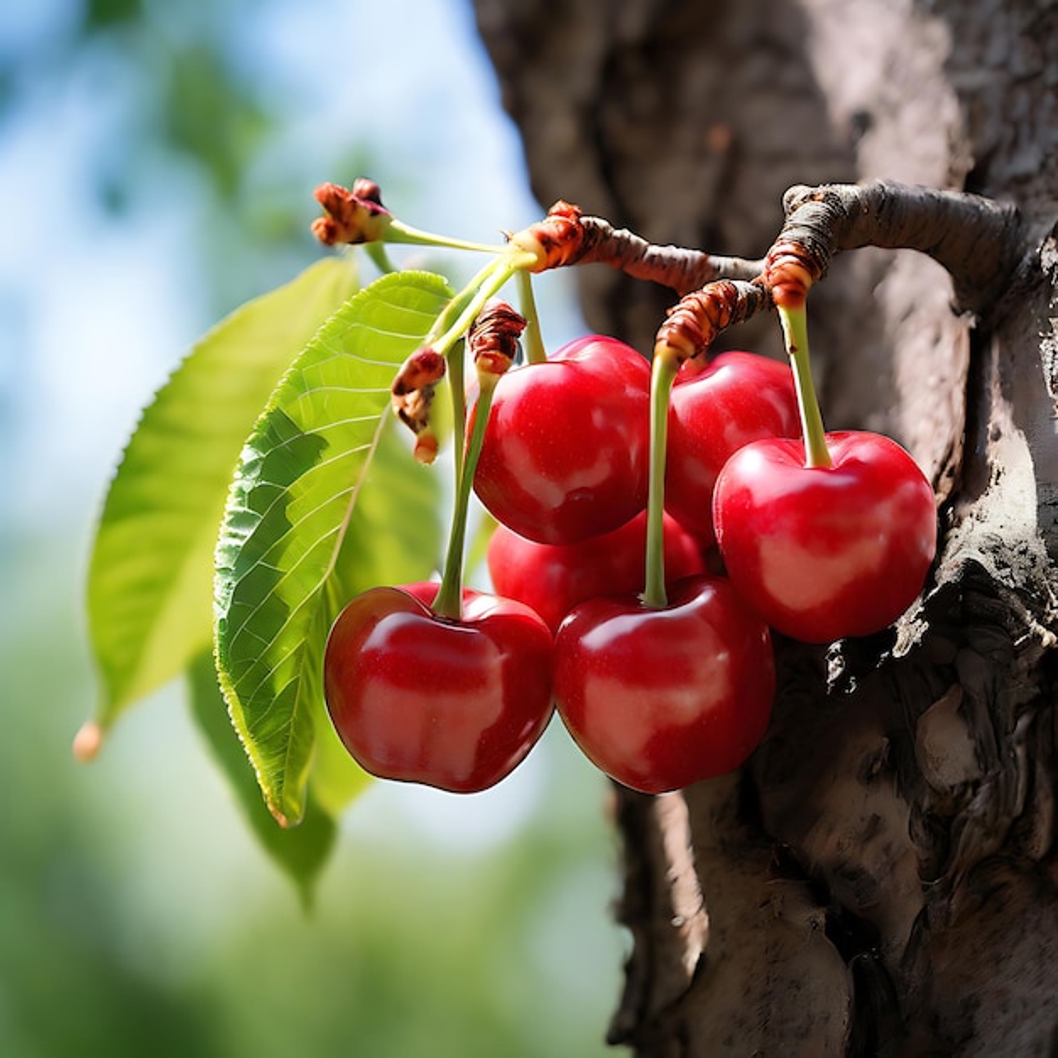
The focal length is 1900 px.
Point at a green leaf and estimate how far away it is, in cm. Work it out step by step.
Location: (321, 526)
Endpoints: (276, 815), (387, 278)
Apparent span = sqrt((387 - 276)^2 + (815 - 278)^2) = 548 px
Real span: about 6.2 cm
Depth = focal length * real span / apparent span = 1900 * 6.2 / 548 = 21.5 cm
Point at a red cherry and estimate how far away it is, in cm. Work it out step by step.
Location: (438, 687)
Endpoints: (323, 666), (551, 705)
Apparent span = sqrt((551 - 323)^2 + (705 - 666)^2) = 231 px
Real span: about 2.5 cm
Depth = focal length * real span / apparent span = 1900 * 2.5 / 231 = 20.6 cm
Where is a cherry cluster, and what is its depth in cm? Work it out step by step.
Location: (634, 575)
Endpoints: (335, 722), (893, 443)
Apparent span = sqrt((893 - 335)^2 + (722 - 443)^2) = 624 px
Real span: about 6.7 cm
Depth = focal length * real span / apparent span = 1900 * 6.7 / 624 = 20.4 cm
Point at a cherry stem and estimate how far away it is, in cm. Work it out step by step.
Location: (656, 479)
Endpoints: (656, 607), (663, 350)
Apparent span = sqrt((663 - 656)^2 + (607 - 350)^2) = 257 px
Real span: about 2.7 cm
Depth = focal length * real span / apparent span = 1900 * 2.7 / 257 = 20.0 cm
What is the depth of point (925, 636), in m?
0.21
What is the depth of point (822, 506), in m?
0.19
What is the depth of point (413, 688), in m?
0.20
